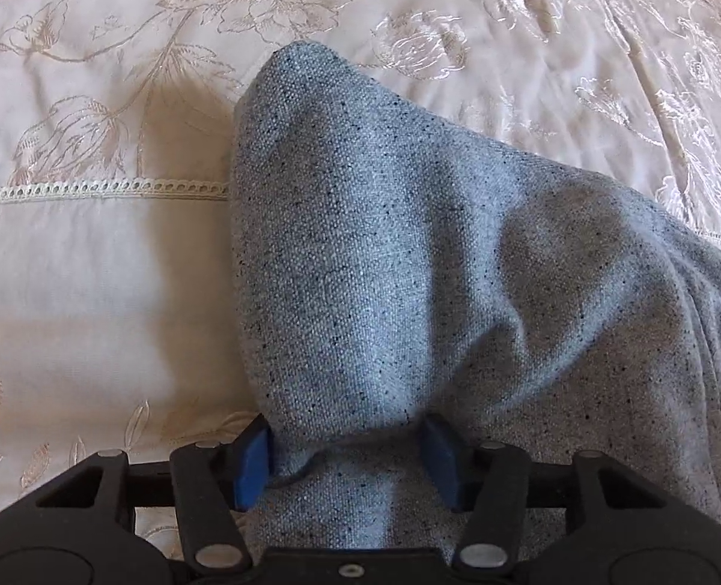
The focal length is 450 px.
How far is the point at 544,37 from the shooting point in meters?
0.248

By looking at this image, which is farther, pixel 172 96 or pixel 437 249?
pixel 172 96

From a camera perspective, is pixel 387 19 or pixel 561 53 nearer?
pixel 387 19

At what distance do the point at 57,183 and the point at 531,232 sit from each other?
17.7 centimetres

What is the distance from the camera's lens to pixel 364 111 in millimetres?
133

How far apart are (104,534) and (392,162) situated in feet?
0.396

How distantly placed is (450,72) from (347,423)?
0.183 metres

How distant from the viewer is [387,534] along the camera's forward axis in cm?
12.6

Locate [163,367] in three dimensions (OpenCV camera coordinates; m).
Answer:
(-0.064, 0.023, 0.134)

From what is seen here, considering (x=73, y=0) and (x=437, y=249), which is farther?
(x=73, y=0)

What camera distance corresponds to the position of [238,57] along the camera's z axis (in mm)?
180

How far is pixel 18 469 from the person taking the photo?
0.355 feet

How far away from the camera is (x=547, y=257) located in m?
0.144

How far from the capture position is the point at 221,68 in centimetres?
17.6

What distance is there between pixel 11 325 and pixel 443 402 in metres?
0.150

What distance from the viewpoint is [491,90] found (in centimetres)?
21.6

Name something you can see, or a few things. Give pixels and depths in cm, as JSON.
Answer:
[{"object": "grey pants", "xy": [409, 265], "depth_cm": 13.1}]

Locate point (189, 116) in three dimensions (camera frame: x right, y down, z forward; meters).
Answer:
(-0.069, -0.074, 0.166)
